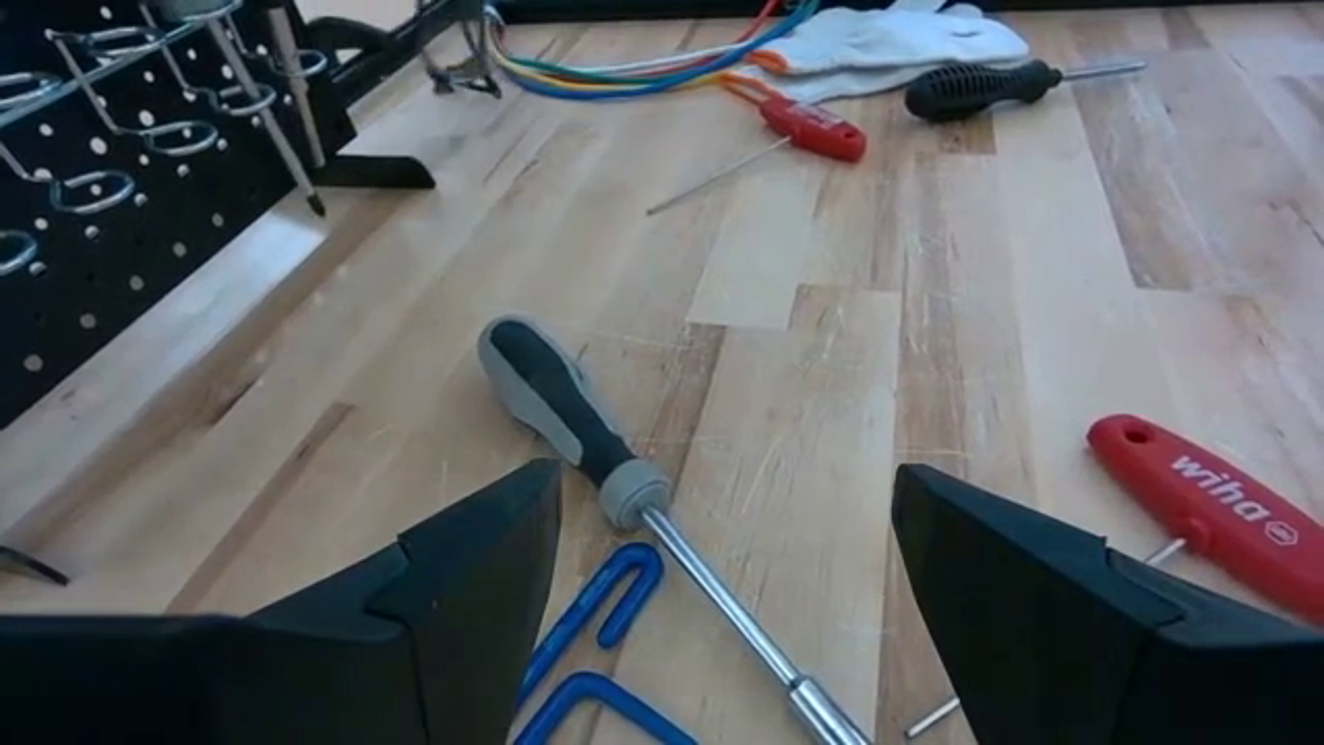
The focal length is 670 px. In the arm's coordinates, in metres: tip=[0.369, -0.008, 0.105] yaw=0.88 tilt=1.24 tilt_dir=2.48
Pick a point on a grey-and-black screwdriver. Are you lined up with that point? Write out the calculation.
Grey-and-black screwdriver: at (563, 406)
Where the gripper would land if it went straight down: below the picture
Error right in the picture ≈ -0.053 m
Error up in the picture ≈ 0.105 m
Picture right, in the arm's axes = (cos(yaw), sin(yaw)) = (cos(0.88), sin(0.88)) = (0.637, 0.771)
Picture up, in the arm's axes = (-sin(yaw), cos(yaw)) = (-0.771, 0.637)
Move = error right × picture right + error up × picture up = -0.053 × (0.637, 0.771) + 0.105 × (-0.771, 0.637) = (-0.115, 0.026) m
Target = tip + move = (0.369, -0.008) + (-0.115, 0.026) = (0.254, 0.018) m
Distance to move = √((-0.115)² + 0.026²) = 0.118 m
Lined up (within 0.02 m)? 0.118 ≥ 0.02, so no
